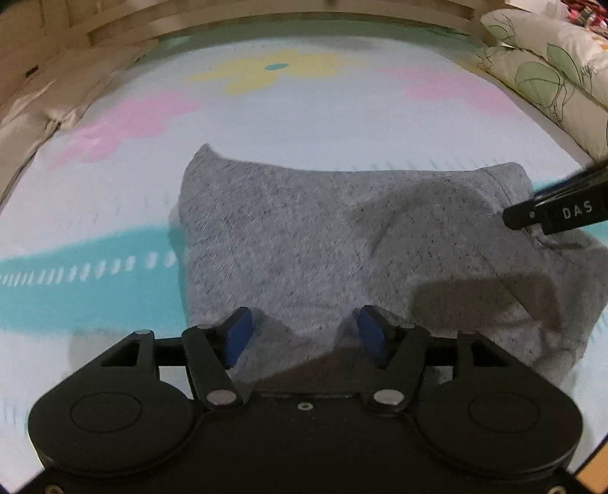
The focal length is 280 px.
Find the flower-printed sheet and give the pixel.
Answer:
(304, 125)

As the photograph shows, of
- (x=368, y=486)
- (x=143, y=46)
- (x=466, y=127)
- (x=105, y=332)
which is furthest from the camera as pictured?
(x=143, y=46)

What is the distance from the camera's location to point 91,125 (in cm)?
38.3

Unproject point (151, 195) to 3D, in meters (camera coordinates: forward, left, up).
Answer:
(0.264, 0.169, 0.061)

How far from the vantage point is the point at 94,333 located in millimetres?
164

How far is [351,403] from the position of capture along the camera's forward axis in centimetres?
5.9

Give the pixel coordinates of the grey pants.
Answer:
(315,243)

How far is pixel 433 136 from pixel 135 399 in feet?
1.251

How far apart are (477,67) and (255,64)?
58.7cm

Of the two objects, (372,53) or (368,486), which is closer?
(368,486)

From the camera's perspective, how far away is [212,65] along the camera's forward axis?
493 millimetres

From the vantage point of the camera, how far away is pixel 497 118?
1.215ft

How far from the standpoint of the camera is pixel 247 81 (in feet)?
1.374

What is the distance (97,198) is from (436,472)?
374 millimetres

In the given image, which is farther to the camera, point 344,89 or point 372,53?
point 372,53

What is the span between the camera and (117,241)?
0.719 ft

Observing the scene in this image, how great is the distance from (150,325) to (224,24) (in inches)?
42.74

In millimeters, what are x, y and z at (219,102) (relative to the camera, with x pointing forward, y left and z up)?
(378, 138, 235)

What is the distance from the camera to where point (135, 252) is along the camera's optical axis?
21.2 cm
